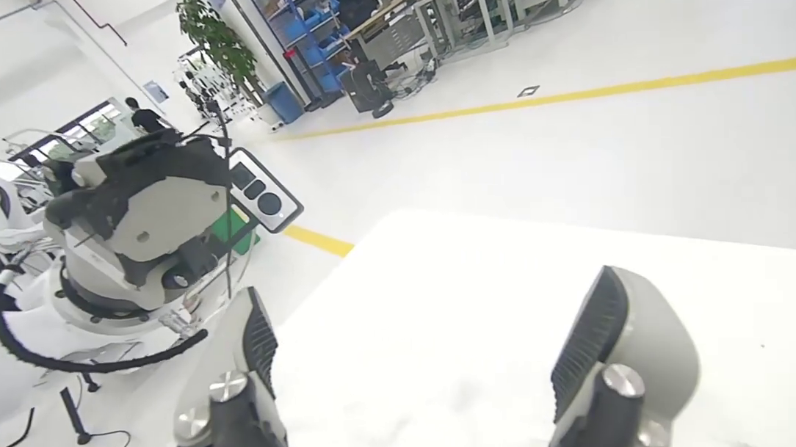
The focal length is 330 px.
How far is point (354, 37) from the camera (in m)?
3.396
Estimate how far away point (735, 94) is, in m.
1.365
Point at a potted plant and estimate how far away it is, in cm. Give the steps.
Location: (201, 23)
Edge pixels: (211, 59), (237, 35)
Size in the image = √((237 - 211)² + (59 - 35)²) = 35 px
Physical size ≈ 46.5 cm
Distance from the camera = focal length · physical size / size in the image = 330 · 46.5 / 35 = 438.4 cm
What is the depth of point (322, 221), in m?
2.282
